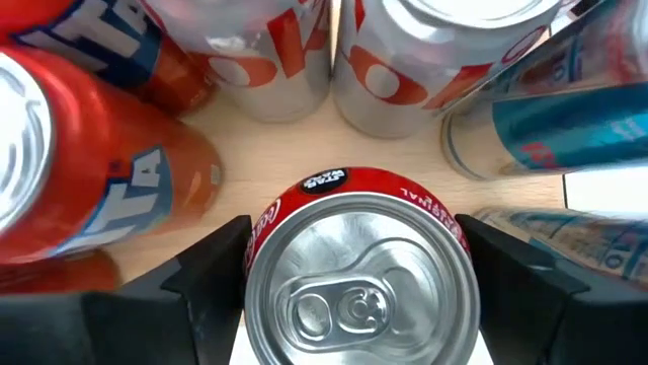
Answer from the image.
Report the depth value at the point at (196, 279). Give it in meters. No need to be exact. The point at (196, 279) sits about 0.07 m away.
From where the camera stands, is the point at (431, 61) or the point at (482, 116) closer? It's the point at (431, 61).
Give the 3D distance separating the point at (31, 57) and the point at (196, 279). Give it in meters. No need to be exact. Roughly 0.08 m in a straight line.
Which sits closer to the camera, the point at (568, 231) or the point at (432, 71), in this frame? The point at (432, 71), by the look of it.
